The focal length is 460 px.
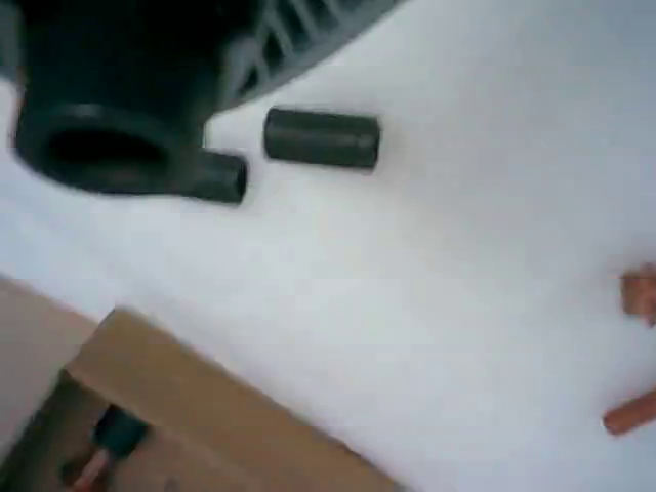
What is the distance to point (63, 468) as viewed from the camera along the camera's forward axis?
246mm

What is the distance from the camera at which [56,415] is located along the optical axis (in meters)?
0.259

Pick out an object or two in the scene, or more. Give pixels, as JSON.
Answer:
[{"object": "black sleeve", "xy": [104, 155]}]
